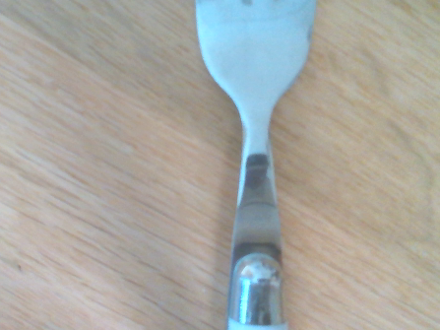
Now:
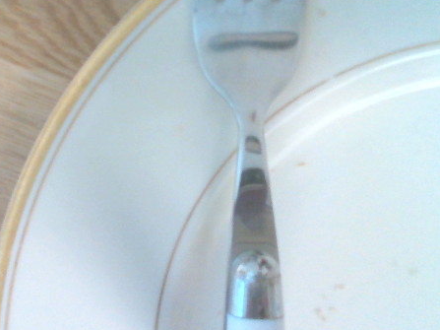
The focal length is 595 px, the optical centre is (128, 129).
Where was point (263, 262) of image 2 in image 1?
moved
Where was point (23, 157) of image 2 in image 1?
out of view
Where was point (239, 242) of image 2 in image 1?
moved
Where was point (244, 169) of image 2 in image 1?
moved
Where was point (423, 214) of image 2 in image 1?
out of view
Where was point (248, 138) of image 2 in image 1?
moved
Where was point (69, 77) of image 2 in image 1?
out of view
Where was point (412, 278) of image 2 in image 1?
out of view
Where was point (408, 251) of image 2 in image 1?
out of view
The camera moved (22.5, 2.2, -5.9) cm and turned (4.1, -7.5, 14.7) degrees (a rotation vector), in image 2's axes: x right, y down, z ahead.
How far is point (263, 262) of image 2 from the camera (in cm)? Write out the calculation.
Same point in image 1: it moved, so can't triangulate
Depth ≈ 12.9 cm
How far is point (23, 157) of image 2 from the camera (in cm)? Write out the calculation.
Same point in image 1: out of view, so can't triangulate
Depth ≈ 17.4 cm
